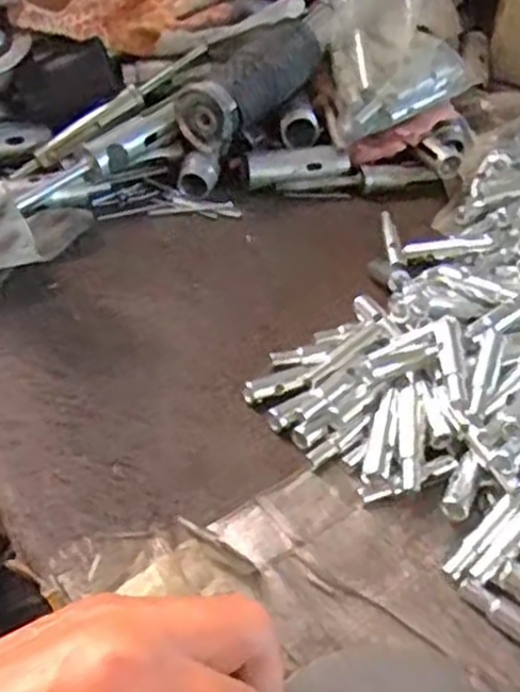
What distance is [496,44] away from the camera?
635 mm

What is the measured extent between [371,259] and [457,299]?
2.77 inches

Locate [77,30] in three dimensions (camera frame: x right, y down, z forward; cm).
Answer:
(-12.3, -21.1, 54.4)

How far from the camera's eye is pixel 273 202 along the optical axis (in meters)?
0.529

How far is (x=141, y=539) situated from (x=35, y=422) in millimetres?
83

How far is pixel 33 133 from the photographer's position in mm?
520

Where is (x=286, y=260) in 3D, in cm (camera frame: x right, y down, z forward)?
(1.6, -5.2, 49.9)

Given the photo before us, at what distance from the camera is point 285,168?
52.7cm

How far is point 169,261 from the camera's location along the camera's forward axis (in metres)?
0.480

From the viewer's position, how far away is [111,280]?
463 mm

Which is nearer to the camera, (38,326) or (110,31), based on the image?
(38,326)

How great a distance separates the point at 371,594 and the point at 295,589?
3.3 centimetres

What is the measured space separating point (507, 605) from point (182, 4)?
0.430 metres

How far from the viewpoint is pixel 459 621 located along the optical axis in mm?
340

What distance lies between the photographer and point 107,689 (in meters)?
0.231

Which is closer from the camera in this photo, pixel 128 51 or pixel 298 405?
pixel 298 405

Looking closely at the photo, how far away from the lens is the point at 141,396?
0.409 meters

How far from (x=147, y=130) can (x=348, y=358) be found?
0.205 meters

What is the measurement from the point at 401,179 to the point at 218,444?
9.90 inches

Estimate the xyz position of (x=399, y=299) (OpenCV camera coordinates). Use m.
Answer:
(0.076, -0.025, 0.445)

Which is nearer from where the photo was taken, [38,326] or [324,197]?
[38,326]
